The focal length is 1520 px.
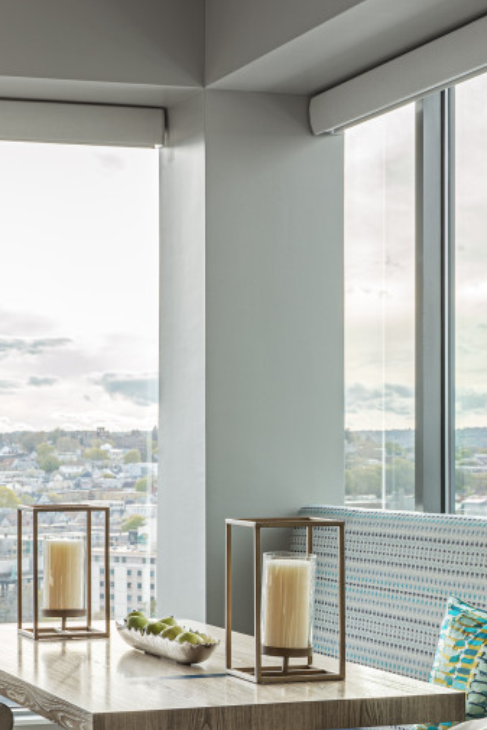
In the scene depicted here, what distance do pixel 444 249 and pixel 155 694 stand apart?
2.30m

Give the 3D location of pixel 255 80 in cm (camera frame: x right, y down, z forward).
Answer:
(4, -92, 501)

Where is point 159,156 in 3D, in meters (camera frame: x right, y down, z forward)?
(-0.30, -0.74, 5.50)

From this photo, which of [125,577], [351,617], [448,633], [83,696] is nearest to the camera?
[83,696]

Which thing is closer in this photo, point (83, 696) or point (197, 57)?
point (83, 696)

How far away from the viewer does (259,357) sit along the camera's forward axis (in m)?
5.12

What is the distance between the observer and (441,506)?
15.7 ft

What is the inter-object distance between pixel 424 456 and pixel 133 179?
151cm

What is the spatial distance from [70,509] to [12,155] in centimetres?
196

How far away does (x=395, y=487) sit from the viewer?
16.5 ft

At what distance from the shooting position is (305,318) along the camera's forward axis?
5.19 metres

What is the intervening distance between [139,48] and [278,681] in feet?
8.65

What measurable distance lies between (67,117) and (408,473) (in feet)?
5.57

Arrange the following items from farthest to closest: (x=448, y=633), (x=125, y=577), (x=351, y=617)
(x=125, y=577) > (x=351, y=617) > (x=448, y=633)

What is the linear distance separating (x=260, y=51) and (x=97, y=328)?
1287mm

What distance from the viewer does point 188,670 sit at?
3293 millimetres

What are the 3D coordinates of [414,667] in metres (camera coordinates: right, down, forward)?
(0.47, 0.83, 4.12)

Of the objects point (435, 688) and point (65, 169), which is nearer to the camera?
point (435, 688)

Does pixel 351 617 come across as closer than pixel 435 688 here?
No

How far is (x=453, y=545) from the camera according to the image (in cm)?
404

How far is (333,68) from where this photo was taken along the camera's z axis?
4861mm

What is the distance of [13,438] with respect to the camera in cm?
538

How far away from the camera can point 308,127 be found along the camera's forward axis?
17.2ft
